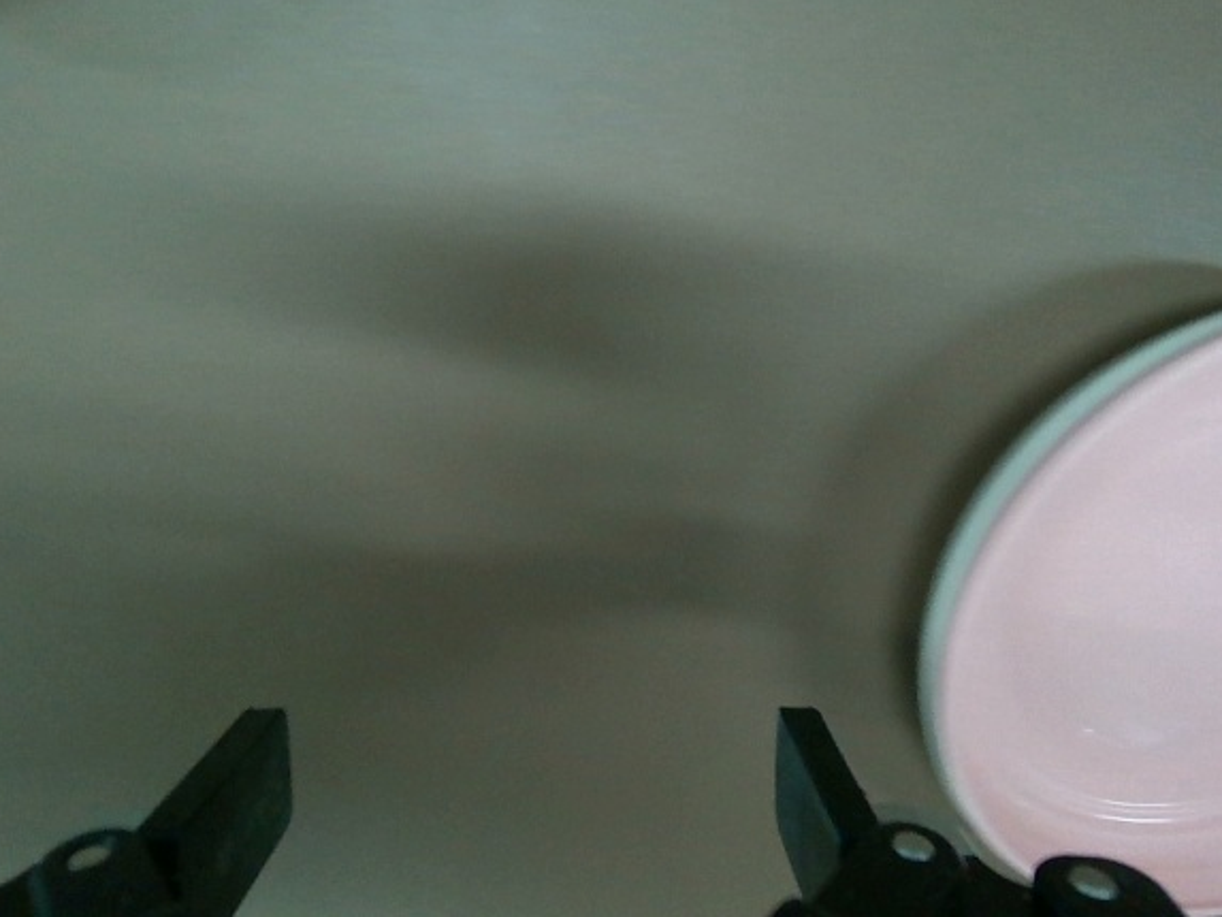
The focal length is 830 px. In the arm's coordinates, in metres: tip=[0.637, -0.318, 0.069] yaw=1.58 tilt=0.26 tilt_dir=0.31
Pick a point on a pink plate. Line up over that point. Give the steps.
Pink plate: at (1133, 632)
Spot straight below the gripper: (528, 539)
Error right in the image ≈ 0.184 m
Error up in the image ≈ -0.036 m
Image right, in the arm's axes = (cos(yaw), sin(yaw)) = (cos(1.58), sin(1.58)) = (-0.009, 1.000)
Image up, in the arm's axes = (-sin(yaw), cos(yaw)) = (-1.000, -0.009)
Move = error right × image right + error up × image up = 0.184 × (-0.009, 1.000) + (-0.036) × (-1.000, -0.009) = (0.034, 0.184) m
New position = tip + move = (0.637, -0.318) + (0.034, 0.184) = (0.671, -0.134) m
Distance to move = √(0.034² + 0.184²) = 0.187 m
Lined up before moving (within 0.02 m)? 0.187 ≥ 0.02, so no
